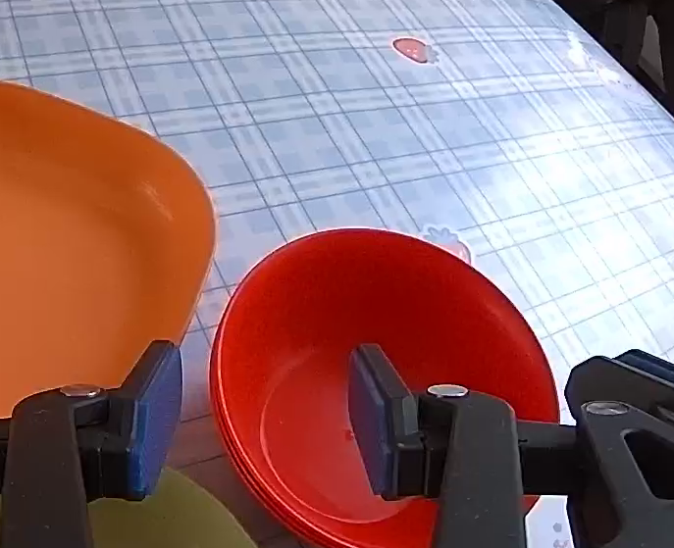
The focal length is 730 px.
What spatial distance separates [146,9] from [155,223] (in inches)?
5.81

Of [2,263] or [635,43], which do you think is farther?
[635,43]

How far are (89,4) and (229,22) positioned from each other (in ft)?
0.23

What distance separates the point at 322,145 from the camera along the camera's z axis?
31.6cm

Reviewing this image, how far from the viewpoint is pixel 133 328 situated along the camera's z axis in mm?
225

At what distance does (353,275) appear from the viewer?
0.23m

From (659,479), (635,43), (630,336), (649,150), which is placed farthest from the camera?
(635,43)

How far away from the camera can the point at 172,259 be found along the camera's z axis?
236 mm

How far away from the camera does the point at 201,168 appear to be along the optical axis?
0.931ft

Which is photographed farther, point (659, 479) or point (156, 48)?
point (156, 48)

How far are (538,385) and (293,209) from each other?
124 millimetres

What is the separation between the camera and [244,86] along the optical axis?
1.059ft

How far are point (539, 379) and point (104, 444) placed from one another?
151 millimetres

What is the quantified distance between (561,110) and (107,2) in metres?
0.26

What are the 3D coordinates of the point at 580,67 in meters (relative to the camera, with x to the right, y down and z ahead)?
(0.161, -0.131, 0.445)

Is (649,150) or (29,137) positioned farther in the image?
(649,150)

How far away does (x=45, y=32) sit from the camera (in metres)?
0.30

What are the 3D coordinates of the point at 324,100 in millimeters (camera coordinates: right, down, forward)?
(-5, -81, 334)

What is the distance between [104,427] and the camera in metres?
0.10

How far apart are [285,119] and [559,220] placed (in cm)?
14.0

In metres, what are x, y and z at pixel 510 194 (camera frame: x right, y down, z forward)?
(0.083, -0.036, 0.341)

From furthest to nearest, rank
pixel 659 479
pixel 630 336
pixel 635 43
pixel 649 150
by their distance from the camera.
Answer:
pixel 635 43
pixel 649 150
pixel 630 336
pixel 659 479

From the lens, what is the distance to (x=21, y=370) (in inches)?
8.08
